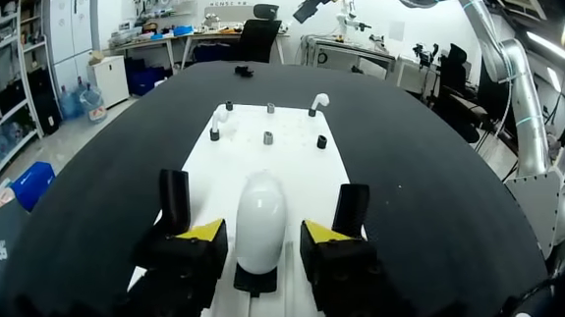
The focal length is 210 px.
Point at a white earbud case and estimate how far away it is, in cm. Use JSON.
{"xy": [261, 221], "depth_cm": 8.6}
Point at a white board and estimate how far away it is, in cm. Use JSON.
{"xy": [292, 162], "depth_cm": 20.5}
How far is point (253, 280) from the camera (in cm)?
8.6
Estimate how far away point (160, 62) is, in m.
2.678
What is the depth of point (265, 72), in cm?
52.4
